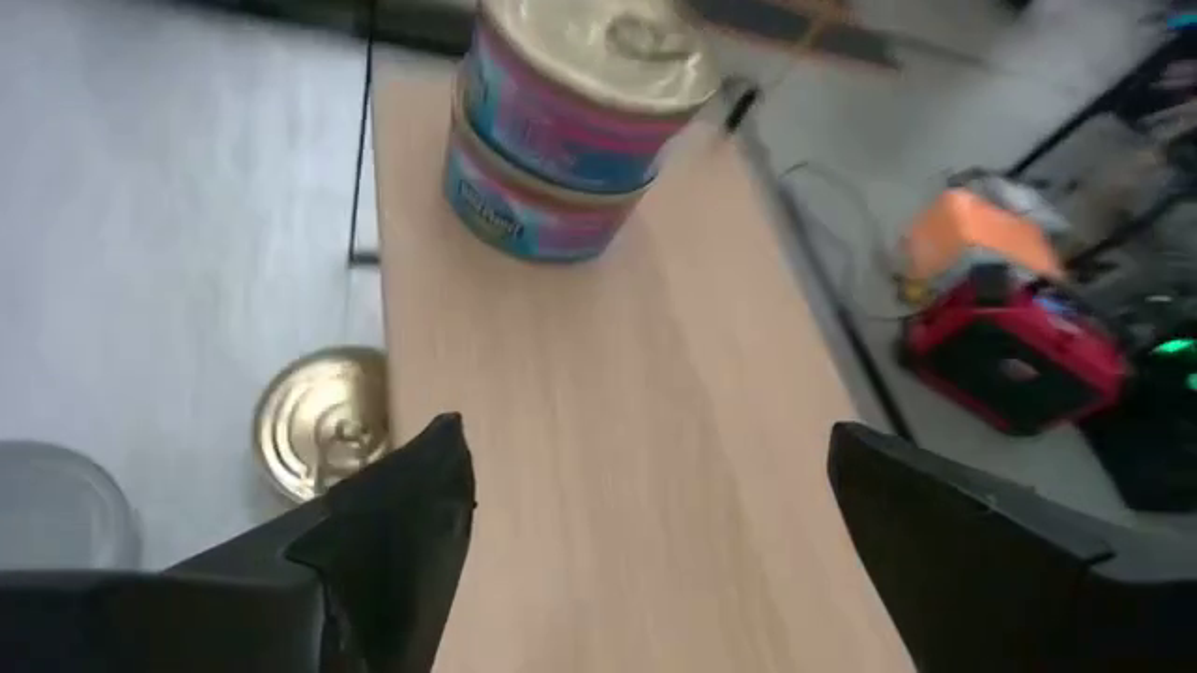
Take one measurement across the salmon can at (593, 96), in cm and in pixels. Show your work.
Actual size ≈ 8.2 cm
Endpoints: (466, 96), (709, 96)
Size in pixels = 709 − 466 = 243 px
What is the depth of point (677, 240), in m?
0.293
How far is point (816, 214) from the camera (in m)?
2.211
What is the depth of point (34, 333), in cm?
30.2
